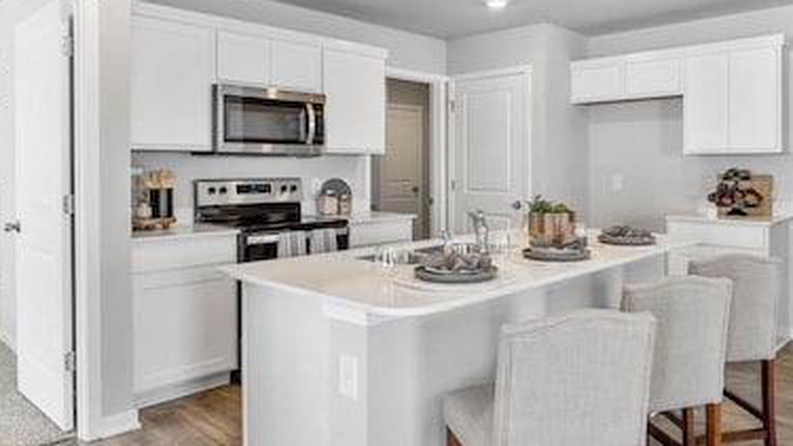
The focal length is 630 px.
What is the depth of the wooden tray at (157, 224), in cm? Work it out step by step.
Edge pixels: (132, 223), (176, 223)
True size ≈ 26.1 cm
Size in pixels = 176 - 132 = 44 px
Distance = focal length · true size / size in pixels = 630 · 26.1 / 44 = 373.7 cm
